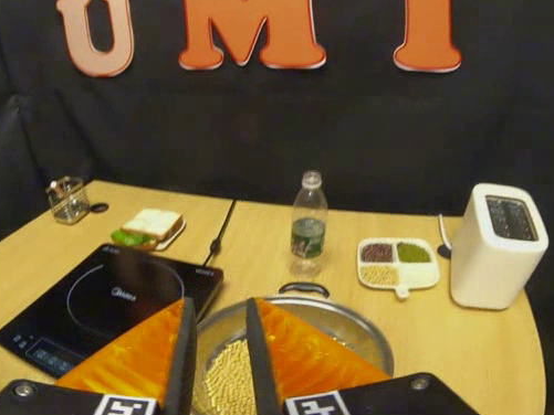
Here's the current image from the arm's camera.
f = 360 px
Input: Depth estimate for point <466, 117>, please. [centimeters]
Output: 73.9 centimeters
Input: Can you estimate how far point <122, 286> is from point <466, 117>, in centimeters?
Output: 82.7 centimeters
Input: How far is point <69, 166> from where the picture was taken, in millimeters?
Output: 1052 millimeters
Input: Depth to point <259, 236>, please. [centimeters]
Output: 79.3 centimeters
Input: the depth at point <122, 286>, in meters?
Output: 0.534 meters
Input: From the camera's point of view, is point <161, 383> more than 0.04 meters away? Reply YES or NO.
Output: YES
